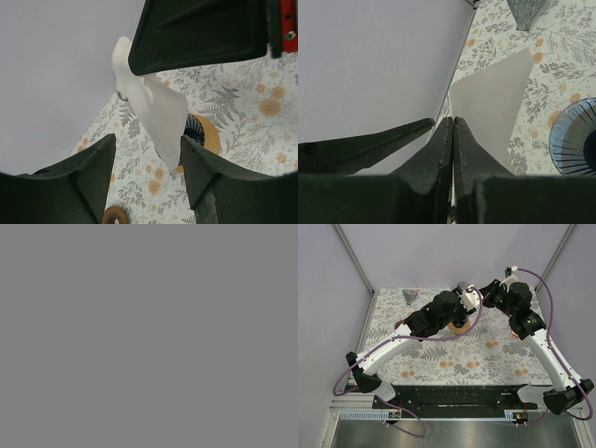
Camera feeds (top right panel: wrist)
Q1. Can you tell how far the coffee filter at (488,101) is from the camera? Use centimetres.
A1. 15.1 cm

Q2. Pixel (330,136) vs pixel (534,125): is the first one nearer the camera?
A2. nope

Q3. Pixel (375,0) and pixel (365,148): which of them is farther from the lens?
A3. pixel (375,0)

